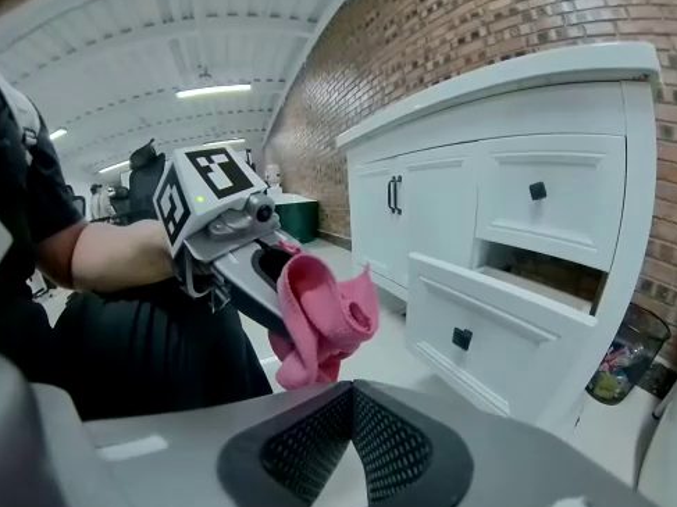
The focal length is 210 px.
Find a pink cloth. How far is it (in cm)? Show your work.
Location: (320, 316)
Edge pixels: (283, 316), (376, 331)
Size in the image = √((376 − 283)² + (331 − 316)²) = 94 px
True size ≈ 6.3 cm
Distance = focal length × true size ÷ size in the image = 210 × 6.3 ÷ 94 = 14.1 cm
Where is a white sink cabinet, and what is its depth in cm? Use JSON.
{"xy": [503, 190], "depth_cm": 36.3}
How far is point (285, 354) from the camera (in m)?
0.18
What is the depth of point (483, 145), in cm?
36.9
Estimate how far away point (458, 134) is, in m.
0.41
